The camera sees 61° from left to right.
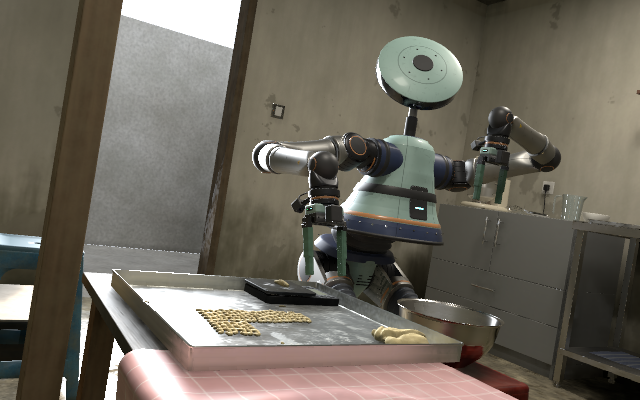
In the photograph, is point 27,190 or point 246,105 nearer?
point 27,190

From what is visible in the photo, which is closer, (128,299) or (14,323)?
(128,299)

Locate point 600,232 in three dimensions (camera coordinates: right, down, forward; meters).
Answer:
(1.355, 0.157, 2.631)

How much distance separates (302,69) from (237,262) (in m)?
1.278

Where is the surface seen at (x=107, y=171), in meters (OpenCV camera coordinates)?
(-1.942, -0.260, 4.977)

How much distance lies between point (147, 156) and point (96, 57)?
421.9cm

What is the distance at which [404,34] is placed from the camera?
12.651 feet

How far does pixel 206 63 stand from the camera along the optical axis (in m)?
5.372

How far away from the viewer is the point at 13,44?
103.09 inches

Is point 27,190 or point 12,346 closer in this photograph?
point 12,346

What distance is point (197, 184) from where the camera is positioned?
5434 mm

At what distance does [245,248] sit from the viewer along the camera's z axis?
3356 millimetres

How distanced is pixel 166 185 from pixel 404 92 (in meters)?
3.989

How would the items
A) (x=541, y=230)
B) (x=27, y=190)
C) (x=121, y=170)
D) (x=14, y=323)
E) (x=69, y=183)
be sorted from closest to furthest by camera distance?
(x=69, y=183)
(x=14, y=323)
(x=27, y=190)
(x=541, y=230)
(x=121, y=170)

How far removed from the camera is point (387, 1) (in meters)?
3.753

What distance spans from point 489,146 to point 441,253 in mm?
2186

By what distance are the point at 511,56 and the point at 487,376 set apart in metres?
3.247

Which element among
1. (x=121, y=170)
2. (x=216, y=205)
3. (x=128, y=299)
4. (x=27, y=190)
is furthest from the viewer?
(x=121, y=170)

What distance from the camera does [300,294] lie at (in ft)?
3.938

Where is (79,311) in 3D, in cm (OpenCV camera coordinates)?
(-75.3, 34.9, 170.5)

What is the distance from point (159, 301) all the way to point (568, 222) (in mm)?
2463

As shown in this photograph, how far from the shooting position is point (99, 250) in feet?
15.460

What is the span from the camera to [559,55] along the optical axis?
3653 mm
